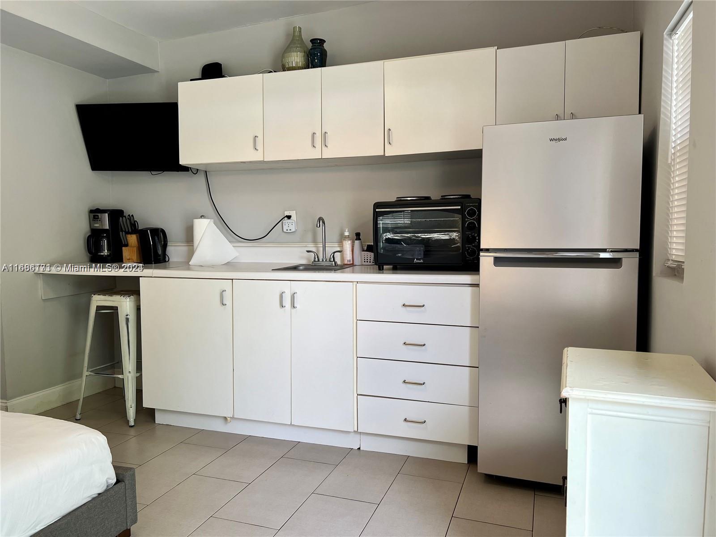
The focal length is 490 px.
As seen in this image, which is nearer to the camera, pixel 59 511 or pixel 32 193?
pixel 59 511

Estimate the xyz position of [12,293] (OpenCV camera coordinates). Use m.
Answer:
(-2.15, 0.15, 3.07)

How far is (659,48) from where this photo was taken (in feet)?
6.28

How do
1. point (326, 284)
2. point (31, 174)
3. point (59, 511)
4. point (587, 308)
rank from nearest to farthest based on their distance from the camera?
point (59, 511), point (587, 308), point (326, 284), point (31, 174)

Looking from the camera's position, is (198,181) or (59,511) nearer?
(59,511)

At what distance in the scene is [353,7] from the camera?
3.04 m

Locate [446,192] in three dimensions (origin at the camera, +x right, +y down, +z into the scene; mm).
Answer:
(525, -451, 2918)

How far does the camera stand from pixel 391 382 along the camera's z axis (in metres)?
2.46

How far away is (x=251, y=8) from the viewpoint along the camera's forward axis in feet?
10.0

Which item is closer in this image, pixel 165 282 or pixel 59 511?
pixel 59 511

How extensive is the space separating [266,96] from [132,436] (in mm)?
2104

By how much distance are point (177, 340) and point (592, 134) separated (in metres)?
2.37

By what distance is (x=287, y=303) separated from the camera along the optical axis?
2.61 metres

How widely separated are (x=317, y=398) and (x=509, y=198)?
4.56 feet

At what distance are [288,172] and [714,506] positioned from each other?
110 inches

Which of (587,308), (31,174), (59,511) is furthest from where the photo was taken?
(31,174)

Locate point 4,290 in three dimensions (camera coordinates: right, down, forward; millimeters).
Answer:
(-2171, 136, 3031)

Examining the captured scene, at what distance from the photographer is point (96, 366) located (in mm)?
3627

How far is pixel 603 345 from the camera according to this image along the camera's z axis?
2.03 metres

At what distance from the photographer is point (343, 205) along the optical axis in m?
3.15

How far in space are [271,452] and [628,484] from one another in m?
1.88

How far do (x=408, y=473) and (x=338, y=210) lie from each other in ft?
5.32

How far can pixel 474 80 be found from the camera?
249cm
